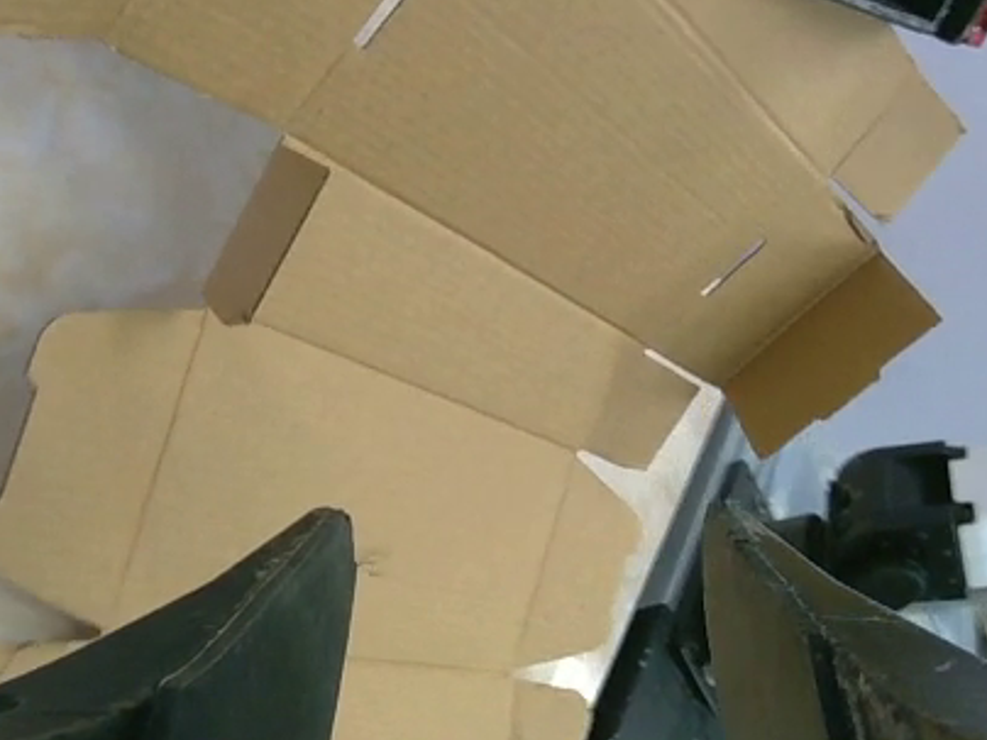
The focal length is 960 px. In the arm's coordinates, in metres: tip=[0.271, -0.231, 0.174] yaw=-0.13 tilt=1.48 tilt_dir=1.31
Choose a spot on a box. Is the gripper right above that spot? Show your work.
Box: pixel (580, 147)
Spot straight below the gripper: (13, 687)
Error right in the image ≈ 0.063 m
Error up in the image ≈ 0.153 m
Image right, in the arm's axes = (cos(yaw), sin(yaw)) = (cos(-0.13), sin(-0.13)) = (0.992, -0.130)
Image up, in the arm's axes = (-sin(yaw), cos(yaw)) = (0.130, 0.992)
Move = error right × image right + error up × image up = 0.063 × (0.992, -0.130) + 0.153 × (0.130, 0.992) = (0.082, 0.144) m
Target = tip + move = (0.271, -0.231) + (0.082, 0.144) = (0.353, -0.087) m
Distance to move = √(0.082² + 0.144²) = 0.166 m
Lined up (within 0.02 m)? 0.166 ≥ 0.02, so no
